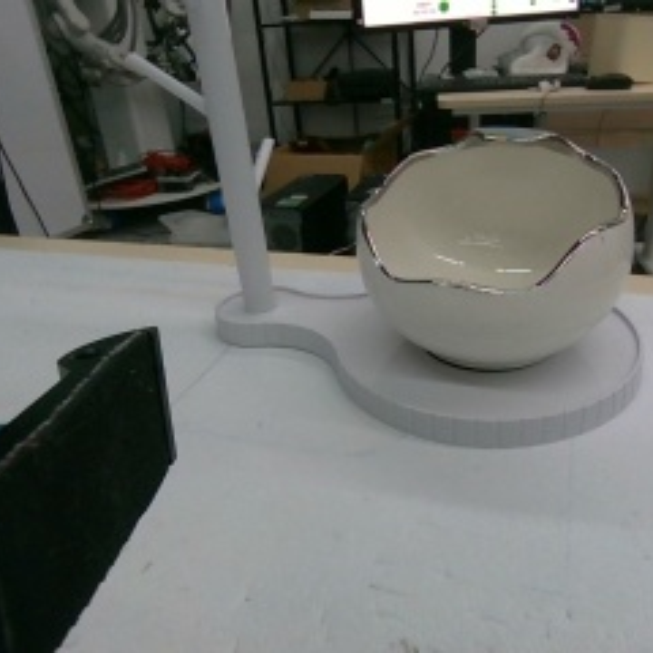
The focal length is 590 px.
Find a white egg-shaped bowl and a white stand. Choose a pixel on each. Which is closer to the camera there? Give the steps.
White egg-shaped bowl: at (496, 227), depth: about 33.9 cm
White stand: at (537, 404), depth: about 27.1 cm
Compare the depths: 27.1 < 33.9
Closer: white stand
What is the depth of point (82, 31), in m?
2.499
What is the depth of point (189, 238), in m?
2.563
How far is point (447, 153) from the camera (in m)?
0.324
